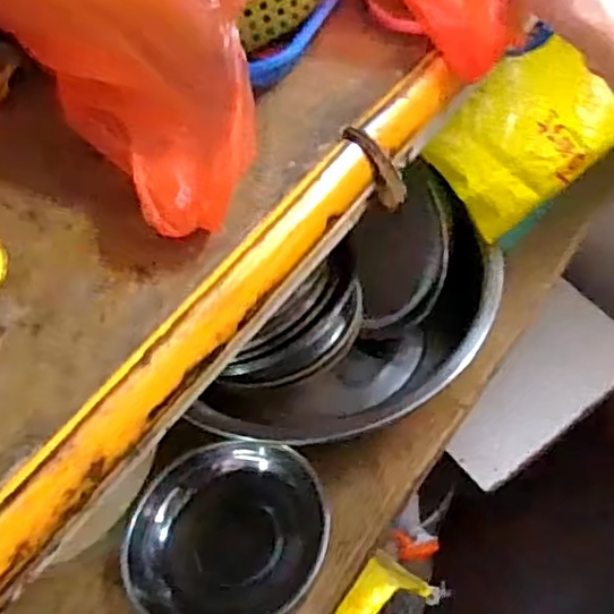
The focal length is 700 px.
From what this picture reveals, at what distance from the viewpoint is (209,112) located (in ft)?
1.151

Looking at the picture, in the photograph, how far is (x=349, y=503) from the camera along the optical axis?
2.162 feet

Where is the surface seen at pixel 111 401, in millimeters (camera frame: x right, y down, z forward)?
(-84, 44, 340)

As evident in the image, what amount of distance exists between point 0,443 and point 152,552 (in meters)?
0.366

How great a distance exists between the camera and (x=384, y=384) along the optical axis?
2.440 ft

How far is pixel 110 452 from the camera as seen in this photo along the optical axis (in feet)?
1.105

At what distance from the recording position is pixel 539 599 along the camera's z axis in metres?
1.180

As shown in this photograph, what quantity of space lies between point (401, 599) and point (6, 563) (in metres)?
0.947

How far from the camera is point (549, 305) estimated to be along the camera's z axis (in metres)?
1.152

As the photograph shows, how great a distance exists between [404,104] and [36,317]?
0.234 meters

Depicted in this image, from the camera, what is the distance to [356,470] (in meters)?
0.671

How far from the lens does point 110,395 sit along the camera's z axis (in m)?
0.341

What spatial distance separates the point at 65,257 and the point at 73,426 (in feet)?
0.329

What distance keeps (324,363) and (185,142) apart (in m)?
0.369

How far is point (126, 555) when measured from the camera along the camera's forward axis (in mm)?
660

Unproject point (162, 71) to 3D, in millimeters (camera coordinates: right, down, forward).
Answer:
(-64, -112, 361)

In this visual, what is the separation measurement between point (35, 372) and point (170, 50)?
165 mm

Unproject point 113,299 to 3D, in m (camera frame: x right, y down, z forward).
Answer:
(-0.091, -0.003, 0.376)
